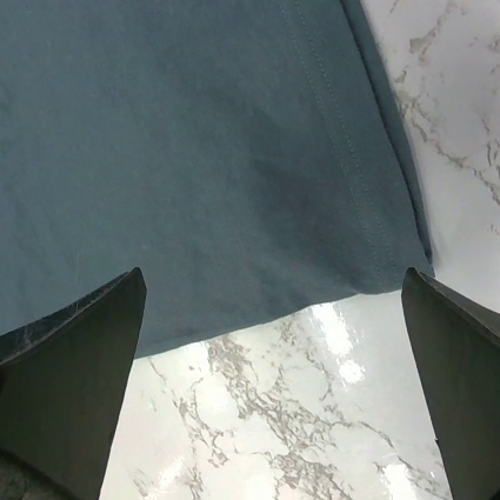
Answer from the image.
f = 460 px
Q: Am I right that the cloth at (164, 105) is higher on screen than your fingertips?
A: yep
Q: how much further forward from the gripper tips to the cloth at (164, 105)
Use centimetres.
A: ~9 cm
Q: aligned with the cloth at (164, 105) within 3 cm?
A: nope
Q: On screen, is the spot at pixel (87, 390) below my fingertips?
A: yep
